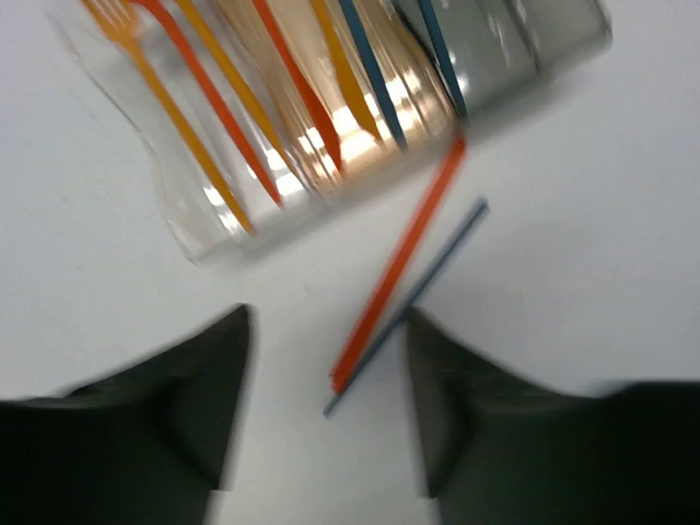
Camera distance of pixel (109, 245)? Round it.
31 cm
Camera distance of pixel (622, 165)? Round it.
27 cm
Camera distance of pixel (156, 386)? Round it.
8 cm
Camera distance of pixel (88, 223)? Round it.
31 cm
